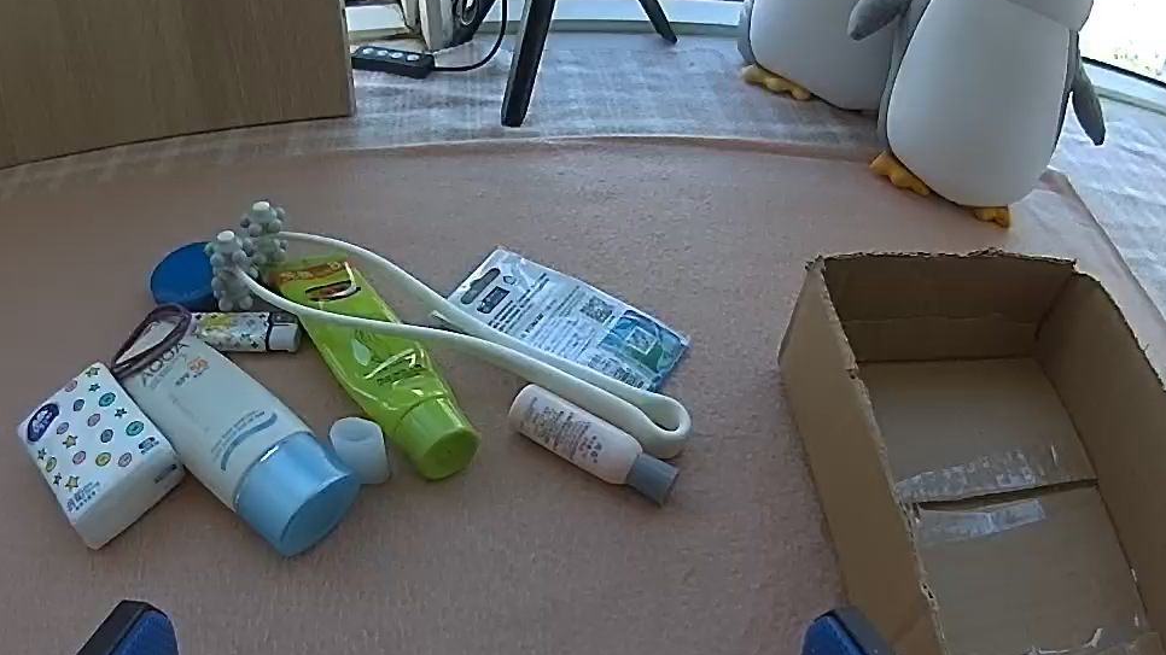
### To guard the green cap at pixel (437, 436) against a sideways collision with the grey cap at pixel (652, 474), on which side of the green cap at pixel (437, 436) should a bumper go, right or left?
1) right 2) left
1

### If the arm slides the green cap at pixel (437, 436) to the right in the image, does that move it toward or away from the grey cap at pixel (652, 474)?
1) away from 2) toward
2

### If I add a logo on one half, which half makes it overlap the small pale blue cap at pixel (297, 491), right or left?
1) right 2) left
2

### To centre the small pale blue cap at pixel (297, 491) in a zoomed-in view, which direction should the view window pan, left or right?
1) left 2) right
1

